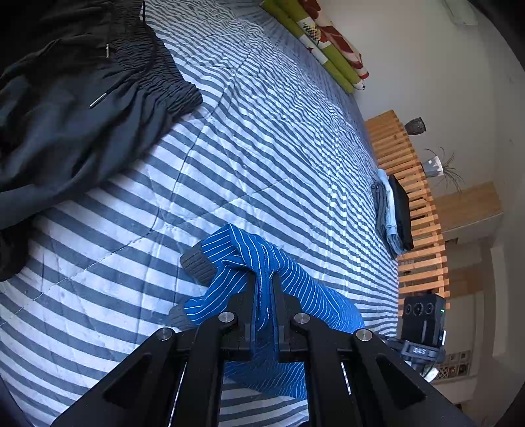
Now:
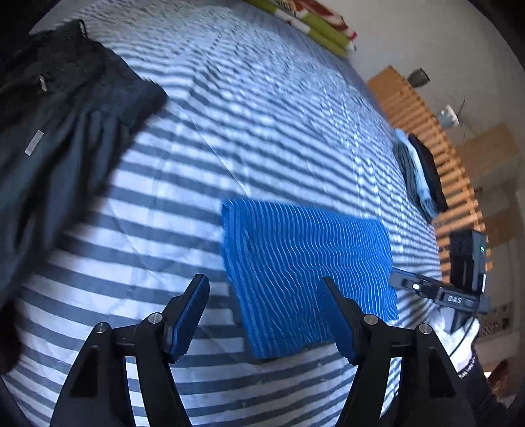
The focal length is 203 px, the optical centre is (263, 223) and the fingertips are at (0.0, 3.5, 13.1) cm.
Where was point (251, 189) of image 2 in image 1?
[246, 187]
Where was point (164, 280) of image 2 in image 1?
[175, 232]
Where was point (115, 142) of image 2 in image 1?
[162, 124]
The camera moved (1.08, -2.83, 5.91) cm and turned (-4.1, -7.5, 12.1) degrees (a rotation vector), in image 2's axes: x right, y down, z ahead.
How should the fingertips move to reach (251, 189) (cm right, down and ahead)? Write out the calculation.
Match in image 1: (246, 187)
Lens distortion: small
Without the rotation = (246, 187) rotated by (4.1, 7.5, -12.1) degrees = (264, 174)
Parallax in y = 174 - 189 = -15 px
Pixels from centre = 174 - 223 = -49 px
Depth = (focal length · move down - pixels from centre · move ahead) / parallax = (203 · (-2.83) - (-49) · 5.91) / (-15) = (-574.49 - (-289.59)) / (-15) = -284.9 / (-15) = 19.0 cm
Right of the camera = (x - centre x) · depth / focal length = (251 - 263) · 19.0 / 203 = -1.1 cm
Down from the camera = (y - centre y) · depth / focal length = (189 - 223) · 19.0 / 203 = -3.2 cm
Offset = (right, down, depth) - fingertips = (-1.1, -3.2, 19.0) - (0.0, 3.5, 13.1) = (-1.1, -6.7, 5.9) cm
If I closed now, would that point be between the fingertips? no
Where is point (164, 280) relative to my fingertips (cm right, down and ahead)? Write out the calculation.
Match in image 1: (175, 232)
Lens distortion: too large to triangulate
Depth ≈ 11.9 cm
Right of the camera ≈ -6.5 cm
Down from the camera ≈ 3.7 cm
Offset = (right, down, depth) - fingertips = (-6.5, 3.7, 11.9) - (0.0, 3.5, 13.1) = (-6.5, 0.2, -1.2) cm
If I closed now, would that point be between the fingertips? no
